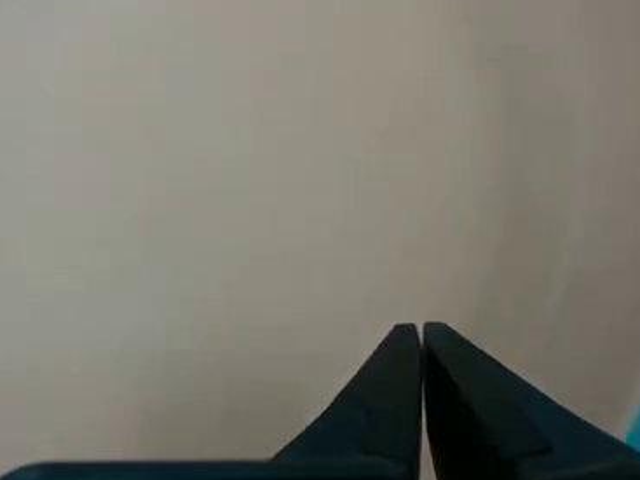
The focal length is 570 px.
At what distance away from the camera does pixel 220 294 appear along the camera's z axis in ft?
0.475

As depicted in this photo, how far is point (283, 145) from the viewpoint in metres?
0.153

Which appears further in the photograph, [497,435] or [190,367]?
[190,367]

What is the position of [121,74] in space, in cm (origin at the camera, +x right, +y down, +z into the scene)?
(-5.5, -4.6, 16.3)

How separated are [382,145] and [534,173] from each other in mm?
40

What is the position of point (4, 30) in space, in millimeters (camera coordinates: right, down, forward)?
(-90, -60, 170)

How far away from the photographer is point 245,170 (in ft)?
0.501

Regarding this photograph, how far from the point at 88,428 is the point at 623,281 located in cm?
13.0

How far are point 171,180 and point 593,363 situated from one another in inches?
4.44

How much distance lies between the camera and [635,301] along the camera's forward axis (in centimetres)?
11.6

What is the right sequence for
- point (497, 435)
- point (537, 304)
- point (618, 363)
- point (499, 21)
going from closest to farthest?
point (497, 435)
point (618, 363)
point (537, 304)
point (499, 21)

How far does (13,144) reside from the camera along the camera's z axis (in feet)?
0.521

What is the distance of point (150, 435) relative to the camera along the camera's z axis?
13.8cm

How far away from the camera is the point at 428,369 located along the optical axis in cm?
8.9

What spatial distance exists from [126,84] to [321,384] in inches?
3.87

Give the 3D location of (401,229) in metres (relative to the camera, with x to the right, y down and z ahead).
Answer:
(0.021, -0.003, 0.145)

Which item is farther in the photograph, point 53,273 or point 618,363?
point 53,273

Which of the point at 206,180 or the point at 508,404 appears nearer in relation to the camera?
the point at 508,404

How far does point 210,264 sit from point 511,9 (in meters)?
0.108

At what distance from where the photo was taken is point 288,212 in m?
0.149

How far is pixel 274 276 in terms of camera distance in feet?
0.476

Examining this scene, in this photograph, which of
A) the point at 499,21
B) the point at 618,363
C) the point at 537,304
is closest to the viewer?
the point at 618,363
